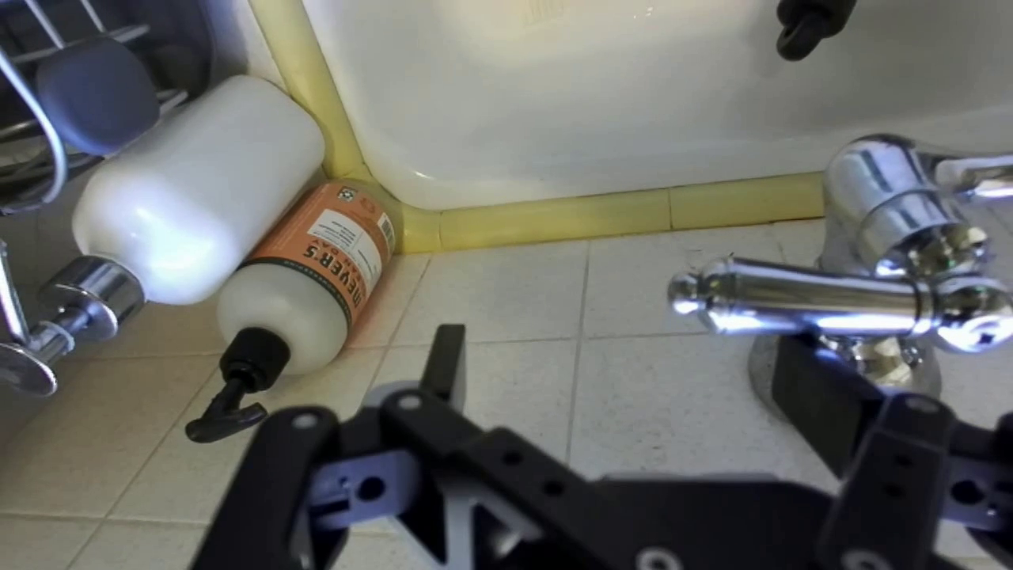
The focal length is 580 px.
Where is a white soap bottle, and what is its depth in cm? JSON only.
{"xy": [297, 291], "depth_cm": 29.1}
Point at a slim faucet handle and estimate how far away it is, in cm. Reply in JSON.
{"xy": [750, 298], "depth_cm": 13.9}
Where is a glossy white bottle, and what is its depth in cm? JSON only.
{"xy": [184, 199], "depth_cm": 25.7}
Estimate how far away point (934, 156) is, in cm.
18.5
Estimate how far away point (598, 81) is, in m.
0.35
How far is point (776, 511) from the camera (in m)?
0.09
